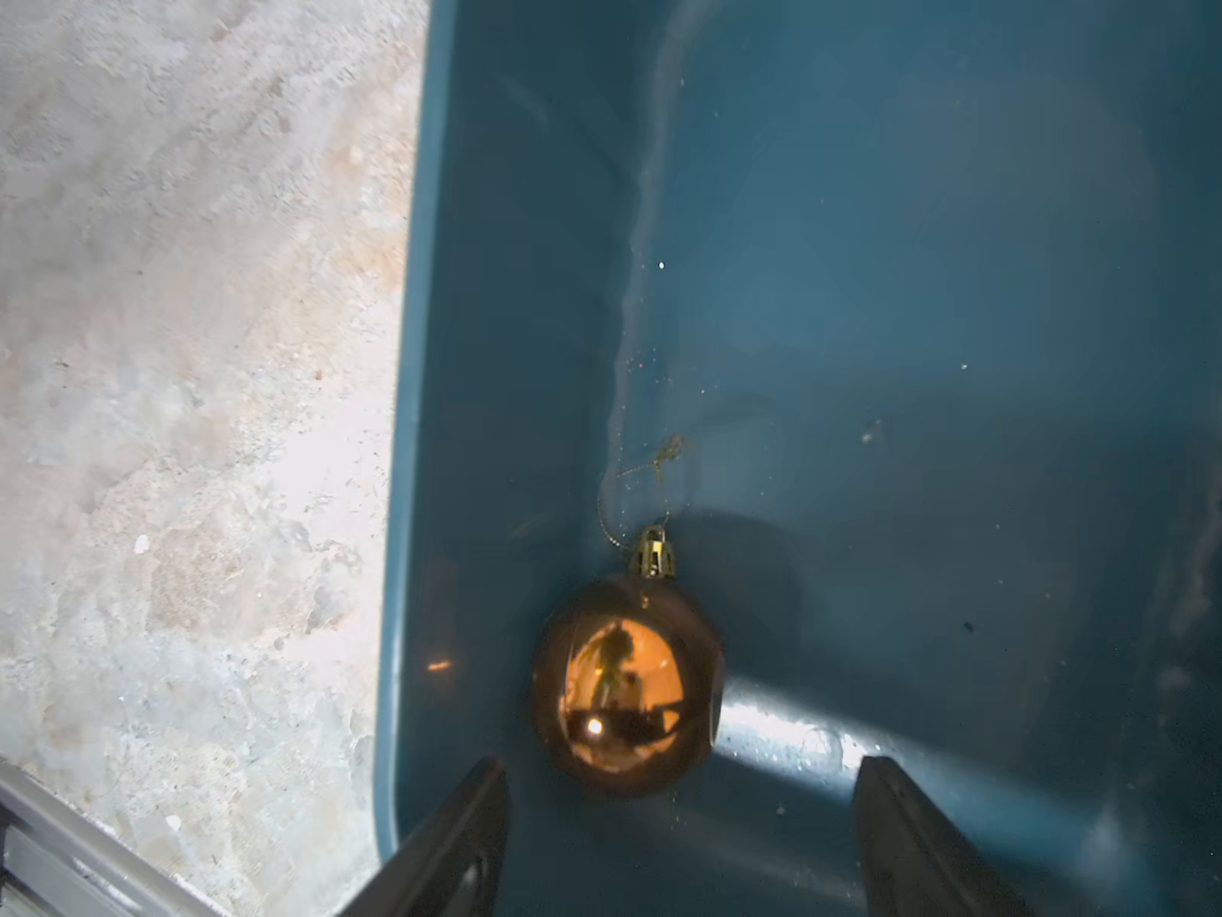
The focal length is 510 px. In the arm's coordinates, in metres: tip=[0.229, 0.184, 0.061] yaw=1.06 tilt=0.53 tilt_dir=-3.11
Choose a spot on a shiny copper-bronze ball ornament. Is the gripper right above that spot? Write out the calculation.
Shiny copper-bronze ball ornament: at (628, 663)
Going straight down, the gripper lands at: (720, 708)
Gap right in the picture ≈ -0.018 m
Gap up in the picture ≈ 0.012 m
Picture right, in the arm's axes = (cos(yaw), sin(yaw)) = (cos(1.06), sin(1.06)) = (0.489, 0.872)
Picture up, in the arm's axes = (-sin(yaw), cos(yaw)) = (-0.872, 0.489)
Move = gap right * picture right + gap up * picture up = -0.018 * (0.489, 0.872) + 0.012 * (-0.872, 0.489) = (-0.019, -0.010) m
New position = tip + move = (0.229, 0.184) + (-0.019, -0.010) = (0.210, 0.174) m
Length of the move = sqrt((-0.019)^2 + (-0.010)^2) = 0.021 m
Lined up (within 0.02 m)? 0.021 >= 0.02, so no
